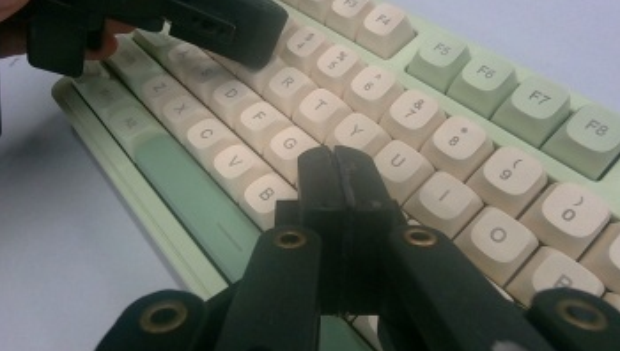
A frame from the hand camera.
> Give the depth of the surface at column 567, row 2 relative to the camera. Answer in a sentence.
From the lens, the surface at column 567, row 2 is about 0.207 meters away.
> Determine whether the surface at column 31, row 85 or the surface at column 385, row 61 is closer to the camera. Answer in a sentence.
Between the surface at column 385, row 61 and the surface at column 31, row 85, the nearer to the camera turns out to be the surface at column 385, row 61.
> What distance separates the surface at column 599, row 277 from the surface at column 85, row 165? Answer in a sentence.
Measured point to point, the surface at column 599, row 277 and the surface at column 85, row 165 are 0.206 meters apart.
